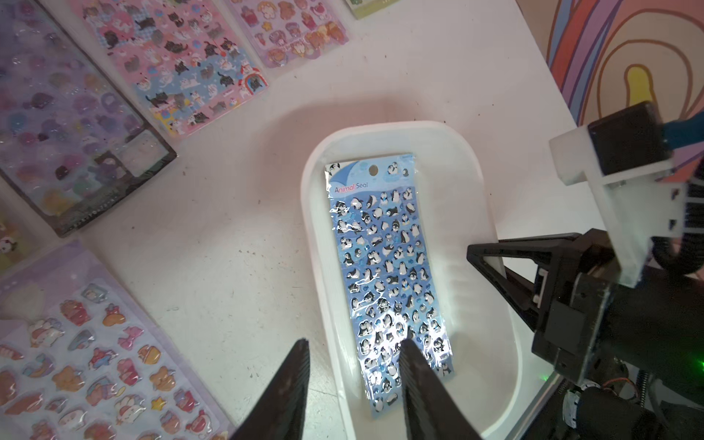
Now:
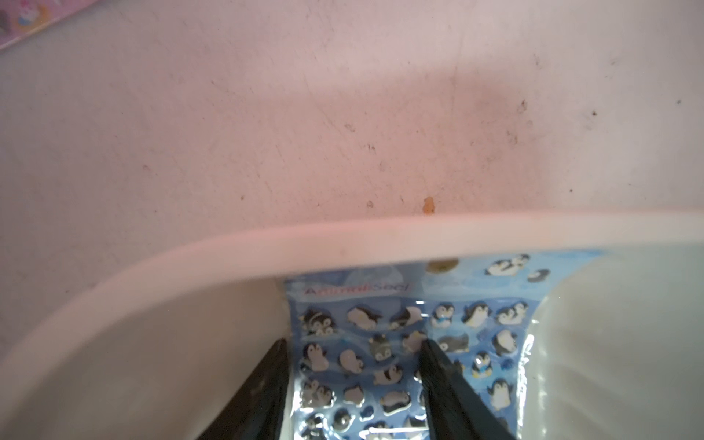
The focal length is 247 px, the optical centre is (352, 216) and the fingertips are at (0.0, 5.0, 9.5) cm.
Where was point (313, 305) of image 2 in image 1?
[338, 199]
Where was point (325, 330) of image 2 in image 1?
[344, 212]
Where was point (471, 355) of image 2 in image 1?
[400, 215]
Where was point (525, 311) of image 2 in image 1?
[411, 191]
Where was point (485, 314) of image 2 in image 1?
[398, 195]
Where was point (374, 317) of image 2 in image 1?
[360, 201]
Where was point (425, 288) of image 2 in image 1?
[374, 185]
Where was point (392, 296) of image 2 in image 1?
[364, 191]
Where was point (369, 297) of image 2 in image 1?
[360, 194]
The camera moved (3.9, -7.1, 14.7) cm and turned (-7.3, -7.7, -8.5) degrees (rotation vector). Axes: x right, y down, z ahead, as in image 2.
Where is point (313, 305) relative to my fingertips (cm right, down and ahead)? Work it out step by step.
Same point in image 1: (338, 199)
Lens distortion: small
With the camera's turn undone = (338, 199) rotated by (7.3, 7.7, 8.5) degrees = (376, 167)
Shift in y = 167 - 305 = -138 px
Pixels from centre = 167 - 216 = -49 px
Depth = (focal length × move down - pixels from centre × move ahead) / shift = (247 × (-7.1) - (-49) × 14.7) / (-138) = (-1753.7 - (-720.3)) / (-138) = -1033.4 / (-138) = 7.5 cm
Right of the camera ≈ -1.2 cm
Down from the camera ≈ 2.5 cm
Offset = (right, down, depth) - fingertips = (-1.2, 2.5, 7.5) - (0.0, 5.0, 9.5) = (-1.2, -2.5, -2.0) cm
If I closed now, would that point be between the fingertips? no
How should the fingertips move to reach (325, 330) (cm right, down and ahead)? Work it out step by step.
Same point in image 1: (344, 212)
Lens distortion: small
With the camera's turn undone = (344, 212) rotated by (7.3, 7.7, 8.5) degrees = (380, 182)
Shift in y = 182 - 330 = -148 px
Pixels from centre = 182 - 216 = -34 px
Depth = (focal length × move down - pixels from centre × move ahead) / shift = (247 × (-7.1) - (-34) × 14.7) / (-148) = (-1753.7 - (-499.8)) / (-148) = -1253.9 / (-148) = 8.5 cm
Right of the camera ≈ -0.9 cm
Down from the camera ≈ 3.7 cm
Offset = (right, down, depth) - fingertips = (-0.9, 3.7, 8.5) - (0.0, 5.0, 9.5) = (-0.9, -1.3, -1.0) cm
If I closed now, would that point be between the fingertips? maybe
